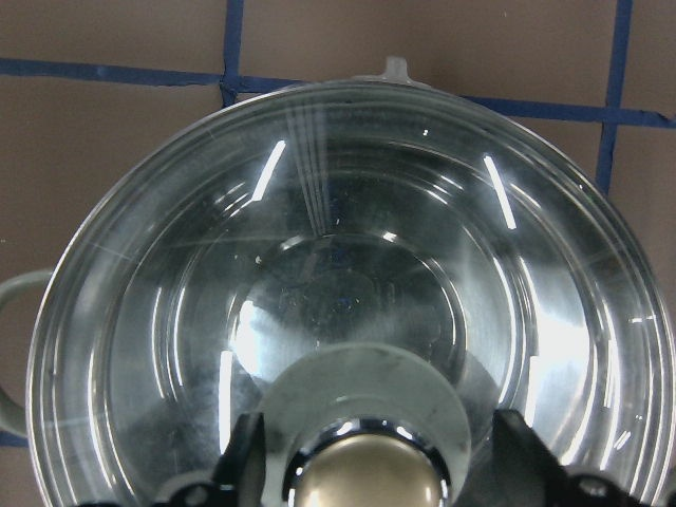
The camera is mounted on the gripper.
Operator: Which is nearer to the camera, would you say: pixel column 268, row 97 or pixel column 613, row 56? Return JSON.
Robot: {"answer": "pixel column 268, row 97"}
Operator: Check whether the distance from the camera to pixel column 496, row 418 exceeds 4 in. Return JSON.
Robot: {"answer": true}
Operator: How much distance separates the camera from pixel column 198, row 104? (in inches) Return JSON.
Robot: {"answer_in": 12.0}
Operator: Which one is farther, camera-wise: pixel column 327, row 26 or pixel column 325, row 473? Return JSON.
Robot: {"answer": "pixel column 327, row 26"}
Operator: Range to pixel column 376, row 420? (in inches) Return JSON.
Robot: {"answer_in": 5.1}
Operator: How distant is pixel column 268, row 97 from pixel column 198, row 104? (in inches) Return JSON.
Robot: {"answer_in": 5.8}
